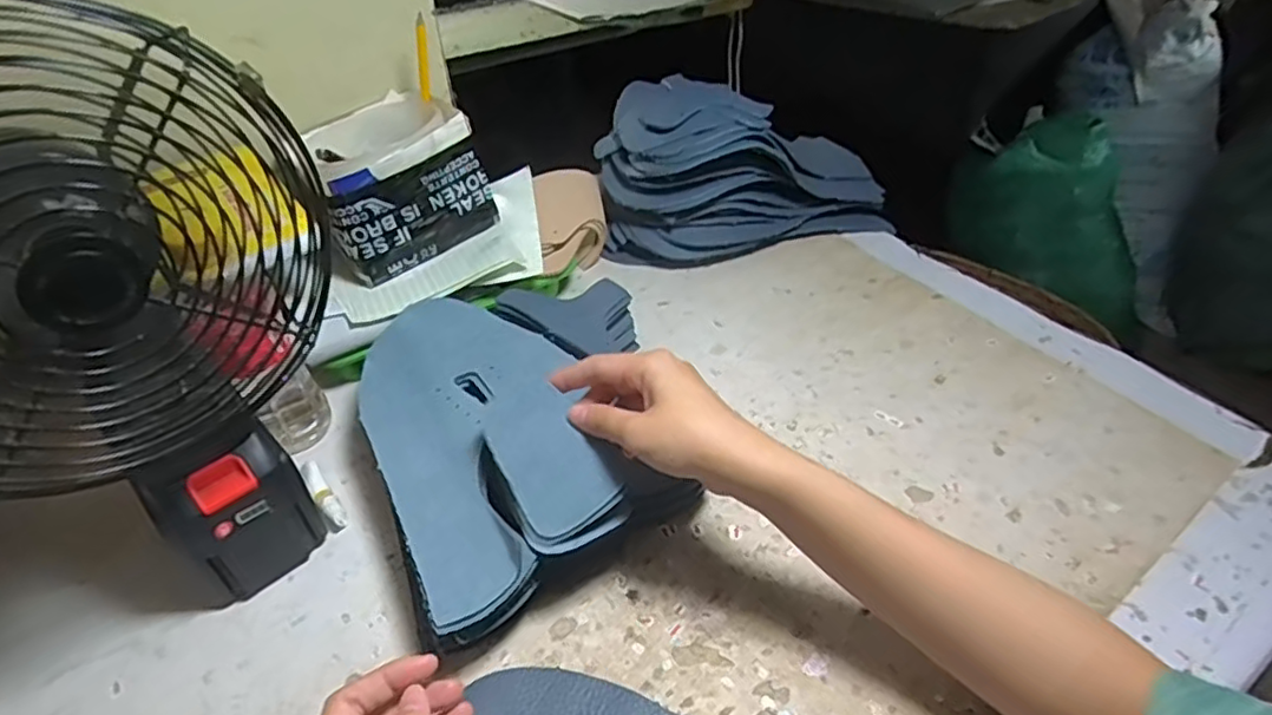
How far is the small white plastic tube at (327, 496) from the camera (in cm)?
49.0
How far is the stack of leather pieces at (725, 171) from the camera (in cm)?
70.7
